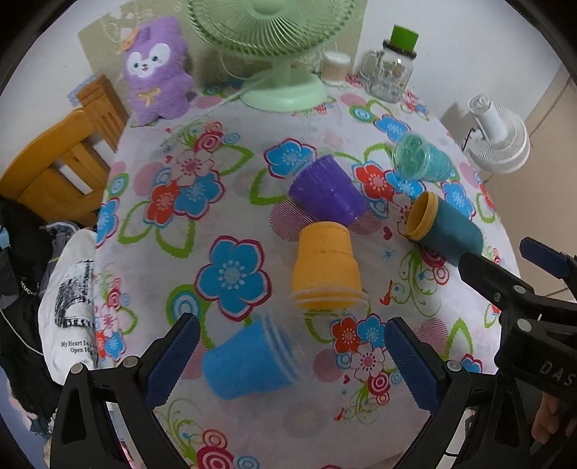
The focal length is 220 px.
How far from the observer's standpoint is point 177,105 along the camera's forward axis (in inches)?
12.29

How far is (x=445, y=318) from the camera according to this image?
0.228m

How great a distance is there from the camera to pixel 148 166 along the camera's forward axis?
0.949 feet

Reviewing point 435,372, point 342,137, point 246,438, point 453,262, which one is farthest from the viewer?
point 342,137

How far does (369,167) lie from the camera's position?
299mm

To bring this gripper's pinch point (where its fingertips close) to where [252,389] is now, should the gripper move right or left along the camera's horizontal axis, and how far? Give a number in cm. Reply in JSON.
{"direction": "left", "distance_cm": 3.0}

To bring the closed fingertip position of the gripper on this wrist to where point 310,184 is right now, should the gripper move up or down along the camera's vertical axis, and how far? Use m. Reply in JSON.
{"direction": "up", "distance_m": 0.100}

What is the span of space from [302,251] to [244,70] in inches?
16.85

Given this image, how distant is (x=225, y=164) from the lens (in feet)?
0.954

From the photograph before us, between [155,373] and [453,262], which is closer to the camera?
[155,373]

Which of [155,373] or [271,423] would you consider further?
[271,423]

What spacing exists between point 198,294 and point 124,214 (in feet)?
0.588

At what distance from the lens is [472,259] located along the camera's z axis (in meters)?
0.093

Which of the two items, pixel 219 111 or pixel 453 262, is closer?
pixel 453 262

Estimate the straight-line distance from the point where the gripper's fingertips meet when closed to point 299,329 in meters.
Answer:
0.104

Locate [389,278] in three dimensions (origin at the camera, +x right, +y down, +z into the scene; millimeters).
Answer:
(118, 32, 244)

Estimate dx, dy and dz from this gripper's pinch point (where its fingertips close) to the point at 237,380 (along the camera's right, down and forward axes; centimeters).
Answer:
(-4.2, 6.9, 2.2)

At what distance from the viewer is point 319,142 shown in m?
0.311

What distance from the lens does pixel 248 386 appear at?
15.2 cm

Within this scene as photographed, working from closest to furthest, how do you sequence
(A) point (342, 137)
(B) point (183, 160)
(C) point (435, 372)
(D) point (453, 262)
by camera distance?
(C) point (435, 372) < (D) point (453, 262) < (B) point (183, 160) < (A) point (342, 137)

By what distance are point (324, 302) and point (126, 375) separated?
15.1cm

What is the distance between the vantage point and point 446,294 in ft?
0.781

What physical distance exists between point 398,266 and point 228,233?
20.9 centimetres

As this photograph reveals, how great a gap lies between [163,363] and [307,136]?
13.40 inches

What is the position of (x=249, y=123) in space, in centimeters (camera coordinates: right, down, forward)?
(-6.9, -21.5, 32.3)

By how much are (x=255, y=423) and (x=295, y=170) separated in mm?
316

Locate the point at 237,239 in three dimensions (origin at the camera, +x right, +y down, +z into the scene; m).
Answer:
(-0.062, -0.014, 0.253)
